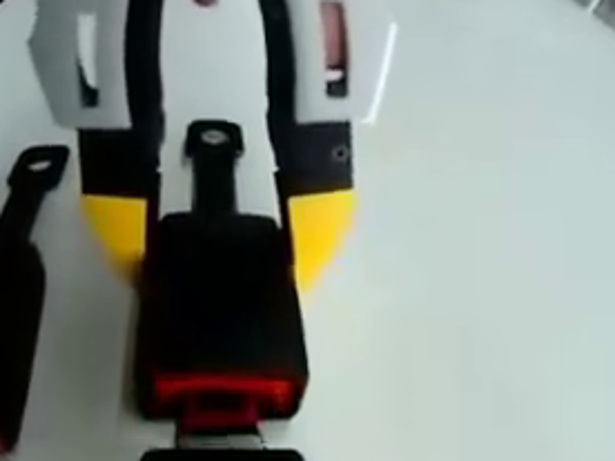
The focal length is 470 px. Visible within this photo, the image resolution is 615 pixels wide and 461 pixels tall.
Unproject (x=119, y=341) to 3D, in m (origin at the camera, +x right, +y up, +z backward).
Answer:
(-0.065, -0.038, -0.152)

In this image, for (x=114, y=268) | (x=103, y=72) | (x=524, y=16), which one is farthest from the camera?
(x=524, y=16)

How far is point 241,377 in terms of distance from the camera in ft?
0.411

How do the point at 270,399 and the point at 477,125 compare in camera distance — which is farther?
the point at 477,125

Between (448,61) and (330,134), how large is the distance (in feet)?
1.032

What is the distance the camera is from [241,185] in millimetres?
219

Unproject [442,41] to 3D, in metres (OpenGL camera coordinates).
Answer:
(0.139, 0.189, -0.430)

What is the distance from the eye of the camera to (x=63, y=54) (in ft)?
0.347

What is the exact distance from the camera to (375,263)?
0.202m

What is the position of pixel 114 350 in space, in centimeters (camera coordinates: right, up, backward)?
(-6.6, -4.1, -14.9)

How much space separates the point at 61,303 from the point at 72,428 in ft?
0.167

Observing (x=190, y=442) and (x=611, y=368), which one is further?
(x=611, y=368)

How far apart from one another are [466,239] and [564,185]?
0.127 m

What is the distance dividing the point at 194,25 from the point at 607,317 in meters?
0.347

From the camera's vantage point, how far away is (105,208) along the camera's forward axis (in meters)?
0.135

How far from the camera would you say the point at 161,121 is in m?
0.131

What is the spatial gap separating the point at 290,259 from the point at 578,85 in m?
0.492

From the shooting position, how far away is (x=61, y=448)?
12.1cm

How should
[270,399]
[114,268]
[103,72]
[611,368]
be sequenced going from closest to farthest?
[103,72] → [270,399] → [114,268] → [611,368]

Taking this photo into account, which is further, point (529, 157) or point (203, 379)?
point (529, 157)

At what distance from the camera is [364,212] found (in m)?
0.223

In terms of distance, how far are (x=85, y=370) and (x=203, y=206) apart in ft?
0.259

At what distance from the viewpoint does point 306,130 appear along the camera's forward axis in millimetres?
128
